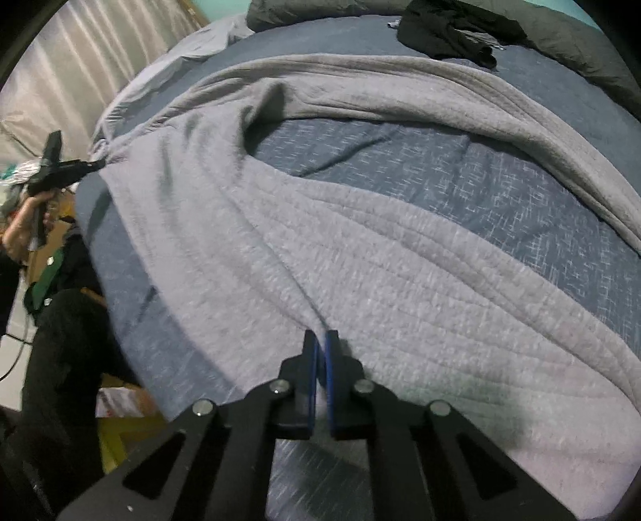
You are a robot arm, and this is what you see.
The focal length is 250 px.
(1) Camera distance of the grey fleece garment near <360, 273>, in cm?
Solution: 14.7 cm
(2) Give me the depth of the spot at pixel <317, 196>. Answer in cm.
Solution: 18.4 cm
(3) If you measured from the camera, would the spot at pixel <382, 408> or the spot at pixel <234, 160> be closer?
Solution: the spot at pixel <382, 408>
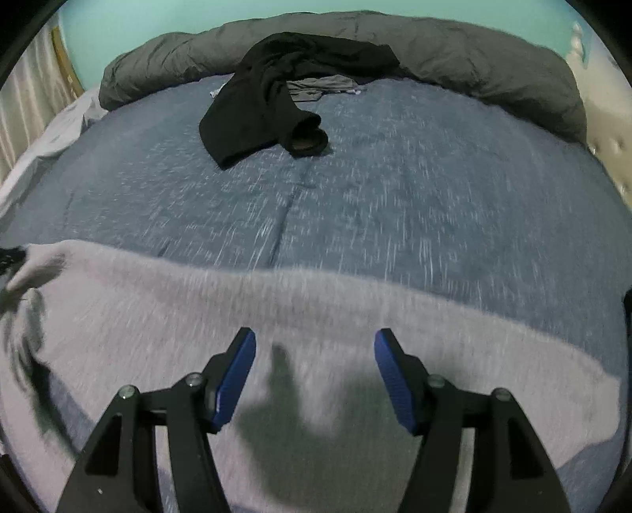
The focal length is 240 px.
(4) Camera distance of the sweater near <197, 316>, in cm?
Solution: 15.1 cm
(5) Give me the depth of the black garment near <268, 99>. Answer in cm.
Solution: 30.5 cm
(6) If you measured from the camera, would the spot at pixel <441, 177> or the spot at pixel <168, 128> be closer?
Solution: the spot at pixel <441, 177>
